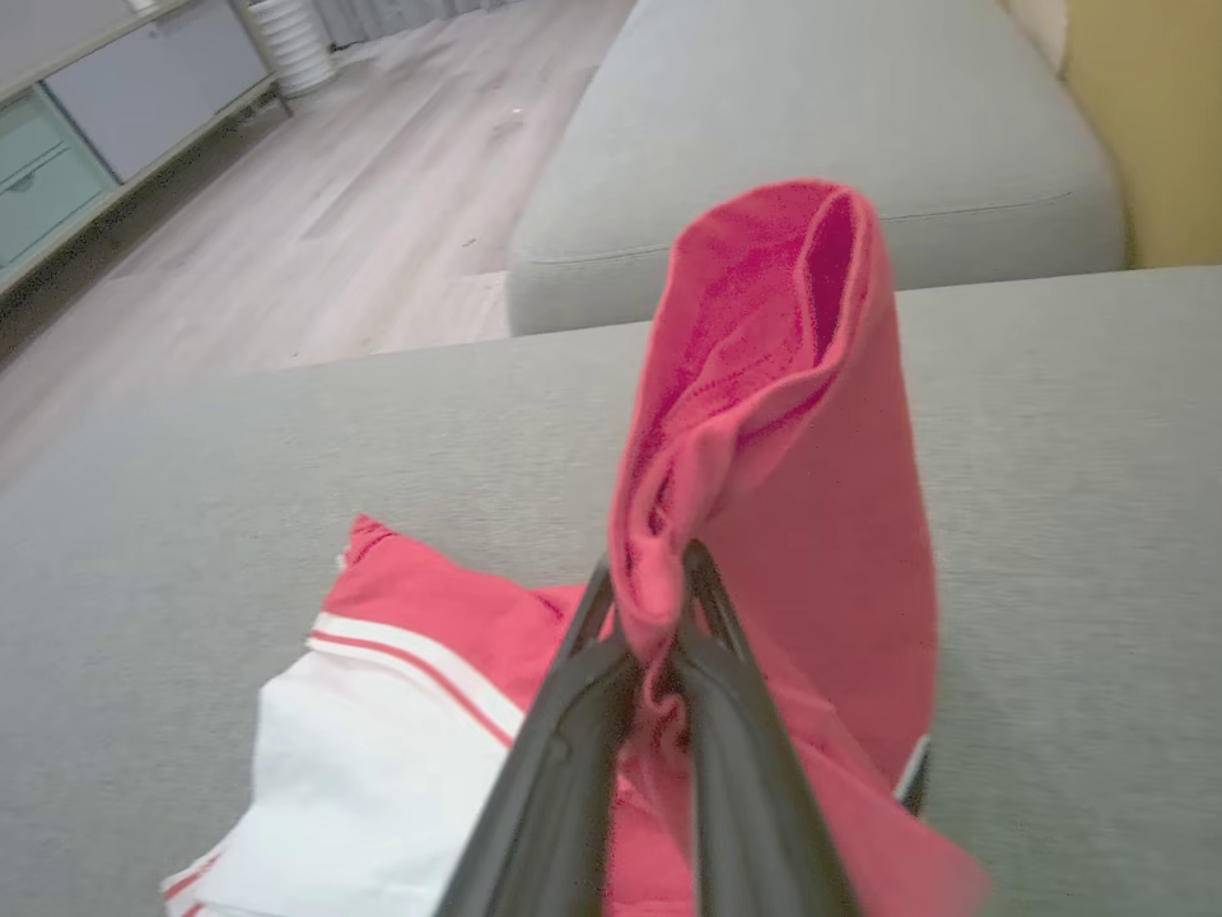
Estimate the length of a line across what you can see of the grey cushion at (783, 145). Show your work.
Real span ≈ 50.5 cm
Edges: (545, 171), (1078, 113)
Span in pixels = √((1078 - 545)² + (171 - 113)²) = 536 px
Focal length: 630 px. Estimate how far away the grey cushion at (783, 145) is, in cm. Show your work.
Distance from the camera = focal length × real span / span in pixels = 630 × 50.5 / 536 = 59.4 cm
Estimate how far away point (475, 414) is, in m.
0.384
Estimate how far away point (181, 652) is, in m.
0.314
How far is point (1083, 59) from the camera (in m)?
0.585
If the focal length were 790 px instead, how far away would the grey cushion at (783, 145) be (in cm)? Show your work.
Distance from the camera = focal length × real span / span in pixels = 790 × 50.5 / 536 = 74.4 cm
